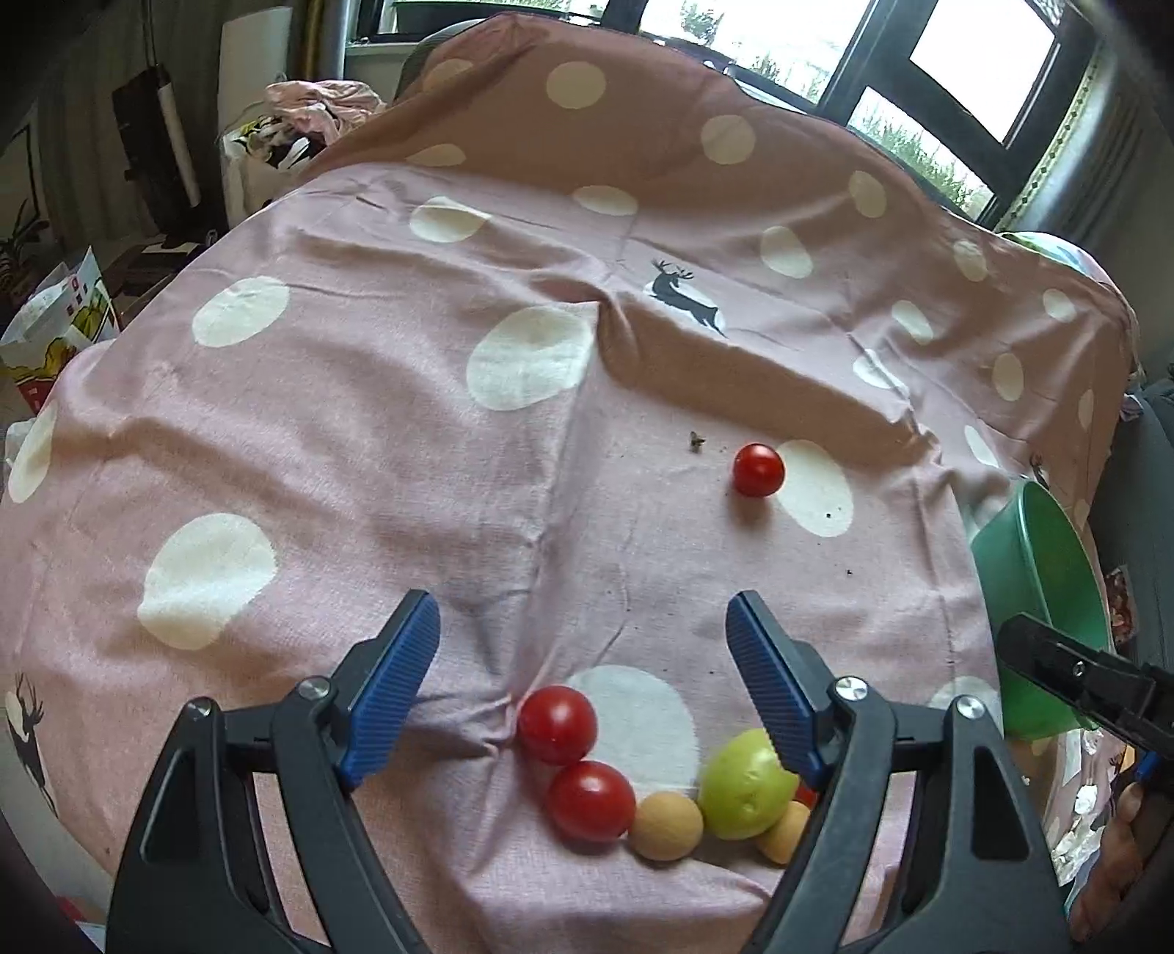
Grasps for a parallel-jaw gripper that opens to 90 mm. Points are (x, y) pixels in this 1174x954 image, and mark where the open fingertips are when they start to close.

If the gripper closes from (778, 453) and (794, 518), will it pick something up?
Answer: No

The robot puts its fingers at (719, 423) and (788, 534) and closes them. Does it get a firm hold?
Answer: Yes

